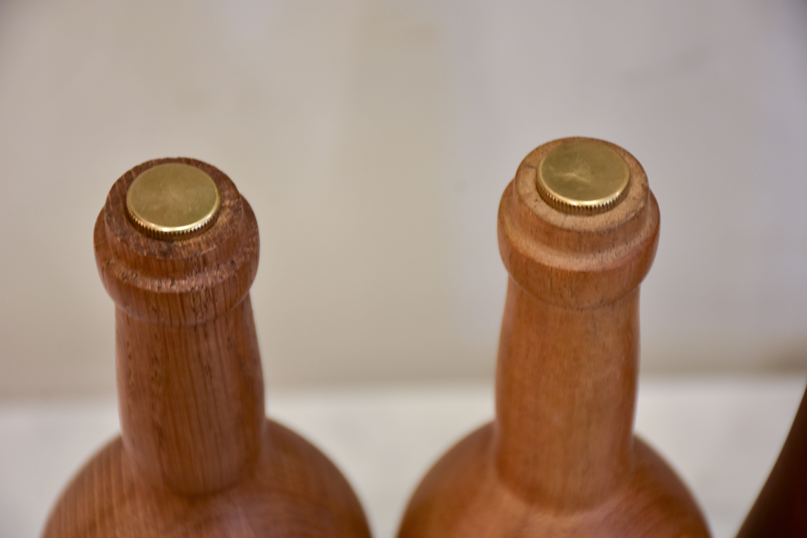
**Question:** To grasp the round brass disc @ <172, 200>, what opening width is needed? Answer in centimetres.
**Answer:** approximately 1.8 cm

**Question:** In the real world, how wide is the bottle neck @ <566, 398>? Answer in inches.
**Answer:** approximately 1.2 in

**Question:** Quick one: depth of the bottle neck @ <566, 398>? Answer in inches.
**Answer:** approximately 10.7 in

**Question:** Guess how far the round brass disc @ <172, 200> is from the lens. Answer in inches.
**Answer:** approximately 9.7 in

